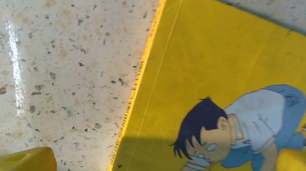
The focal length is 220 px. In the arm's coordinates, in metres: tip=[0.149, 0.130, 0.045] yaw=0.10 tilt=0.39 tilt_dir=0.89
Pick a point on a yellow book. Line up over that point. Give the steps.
Yellow book: at (218, 85)
Where the gripper would land: (151, 134)
Error right in the image ≈ 0.038 m
Error up in the image ≈ 0.024 m
Image right, in the arm's axes = (cos(yaw), sin(yaw)) = (cos(0.10), sin(0.10)) = (0.995, 0.100)
Image up, in the arm's axes = (-sin(yaw), cos(yaw)) = (-0.100, 0.995)
Move = error right × image right + error up × image up = 0.038 × (0.995, 0.100) + 0.024 × (-0.100, 0.995) = (0.035, 0.028) m
Goal = tip + move = (0.149, 0.130) + (0.035, 0.028) = (0.184, 0.158) m
Length of the move = √(0.035² + 0.028²) = 0.045 m
Lined up before moving (within 0.02 m)? 0.045 ≥ 0.02, so no
